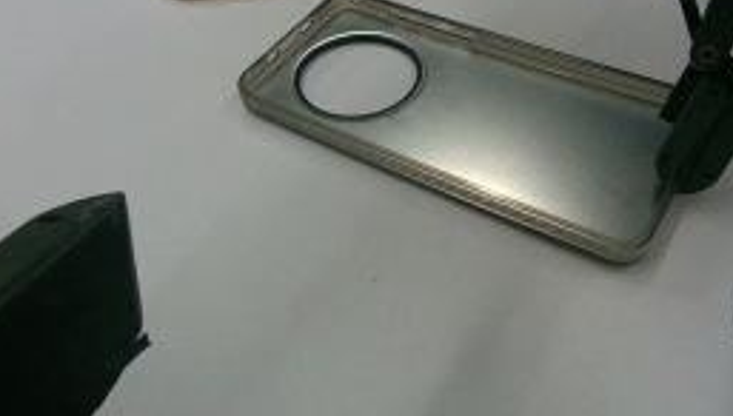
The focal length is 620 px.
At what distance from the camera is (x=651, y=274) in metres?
0.193

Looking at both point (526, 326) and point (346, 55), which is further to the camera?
point (346, 55)

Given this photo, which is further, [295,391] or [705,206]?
[705,206]

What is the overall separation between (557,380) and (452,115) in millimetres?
111

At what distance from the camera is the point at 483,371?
7.06 inches

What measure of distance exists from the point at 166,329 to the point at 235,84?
11.7cm

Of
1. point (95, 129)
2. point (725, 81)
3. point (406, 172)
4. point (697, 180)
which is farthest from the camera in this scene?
point (95, 129)

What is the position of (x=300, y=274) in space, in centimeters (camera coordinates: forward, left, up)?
(20.5, 2.1, -2.2)

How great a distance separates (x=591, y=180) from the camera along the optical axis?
0.218 metres

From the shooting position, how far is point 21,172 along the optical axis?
0.807 ft

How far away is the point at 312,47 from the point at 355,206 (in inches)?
3.76

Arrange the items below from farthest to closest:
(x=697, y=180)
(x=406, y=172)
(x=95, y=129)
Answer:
(x=95, y=129) → (x=406, y=172) → (x=697, y=180)

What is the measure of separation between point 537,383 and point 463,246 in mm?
50

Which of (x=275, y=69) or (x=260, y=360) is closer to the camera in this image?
(x=260, y=360)

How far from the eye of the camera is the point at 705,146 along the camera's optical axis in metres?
0.188

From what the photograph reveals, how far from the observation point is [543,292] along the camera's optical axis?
0.193 meters

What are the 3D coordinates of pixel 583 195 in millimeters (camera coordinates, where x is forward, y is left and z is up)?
(214, -76, 5)

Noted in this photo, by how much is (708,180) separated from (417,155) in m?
0.099

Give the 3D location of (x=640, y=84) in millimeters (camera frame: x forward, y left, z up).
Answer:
(240, -109, 50)

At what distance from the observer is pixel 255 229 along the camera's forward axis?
0.219 m

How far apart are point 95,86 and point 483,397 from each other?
0.211 metres

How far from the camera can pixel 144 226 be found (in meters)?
0.224

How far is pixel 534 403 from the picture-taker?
0.172 metres
